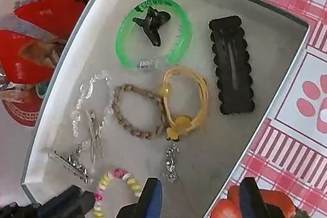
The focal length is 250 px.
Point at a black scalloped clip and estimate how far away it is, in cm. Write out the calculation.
Pixel: (232, 65)
Edge pixels: (215, 67), (249, 63)
Size in pixels = sqrt((249 - 215)^2 + (67 - 63)^2) = 34 px
Real size: about 2.8 cm
Depth = focal length * real size / size in pixels = 250 * 2.8 / 34 = 20.6 cm
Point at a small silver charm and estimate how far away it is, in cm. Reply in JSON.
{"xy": [171, 165], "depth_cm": 21.3}
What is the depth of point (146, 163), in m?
0.22
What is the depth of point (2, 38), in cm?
37.3
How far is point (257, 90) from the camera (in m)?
0.19
